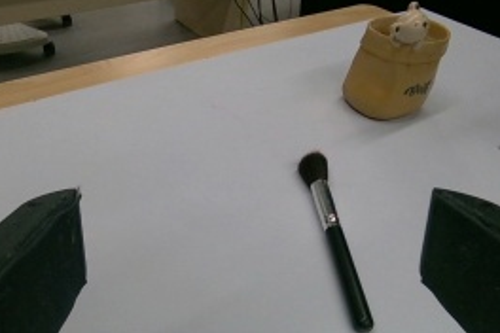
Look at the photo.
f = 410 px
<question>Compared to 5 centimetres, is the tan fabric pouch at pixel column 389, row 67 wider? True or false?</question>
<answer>true</answer>
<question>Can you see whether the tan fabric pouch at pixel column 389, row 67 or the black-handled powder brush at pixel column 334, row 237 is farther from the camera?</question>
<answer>tan fabric pouch</answer>
